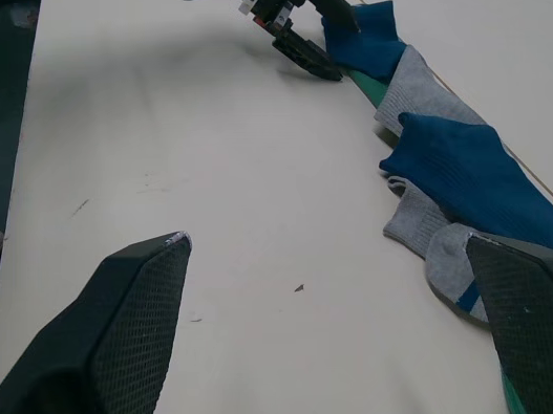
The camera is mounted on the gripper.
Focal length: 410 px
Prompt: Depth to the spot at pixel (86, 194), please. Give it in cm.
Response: approximately 28.1 cm

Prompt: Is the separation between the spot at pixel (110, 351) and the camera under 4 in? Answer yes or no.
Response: yes

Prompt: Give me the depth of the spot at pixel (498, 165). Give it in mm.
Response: approximately 298 mm

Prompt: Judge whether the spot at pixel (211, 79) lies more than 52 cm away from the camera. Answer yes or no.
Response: no

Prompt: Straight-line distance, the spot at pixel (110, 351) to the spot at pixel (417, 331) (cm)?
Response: approximately 20.3 cm

